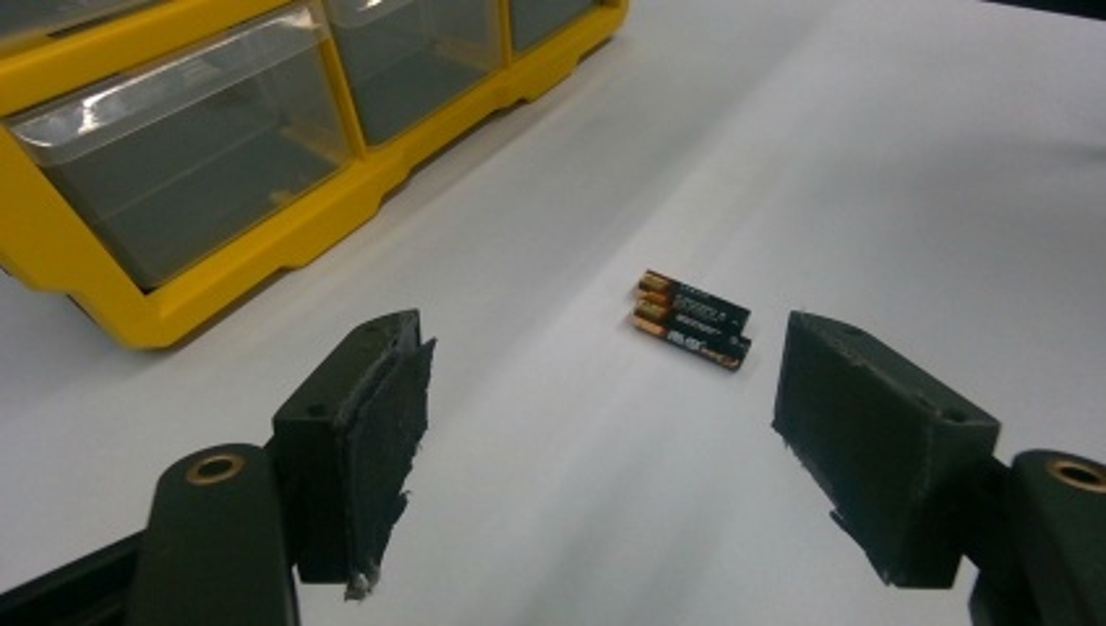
Question: Against the organiser at x=186, y=147, is the yellow organizer at x=243, y=50 down or up in the picture?
Answer: up

Question: camera fixed. does the organiser at x=186, y=147 move left or right to get centred horizontally?
Answer: right

Question: Is the organiser at x=186, y=147 over 5 cm wide? Answer yes or no.
Answer: yes

